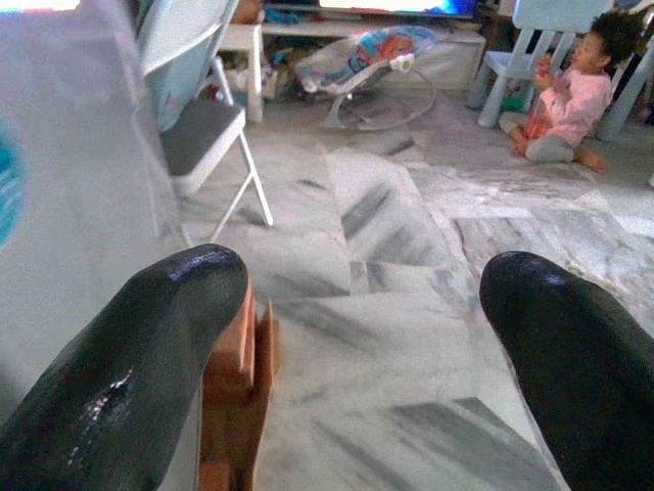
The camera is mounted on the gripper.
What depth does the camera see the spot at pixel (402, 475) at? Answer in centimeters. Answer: That's 76.6 cm.
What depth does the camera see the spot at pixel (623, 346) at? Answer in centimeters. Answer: That's 6.3 cm.
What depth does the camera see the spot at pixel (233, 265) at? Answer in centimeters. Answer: That's 9.6 cm.
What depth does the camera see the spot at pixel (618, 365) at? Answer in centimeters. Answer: That's 6.2 cm.
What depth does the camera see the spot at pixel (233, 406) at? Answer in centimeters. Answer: That's 80.5 cm.
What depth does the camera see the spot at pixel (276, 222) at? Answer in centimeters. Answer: That's 129.3 cm.
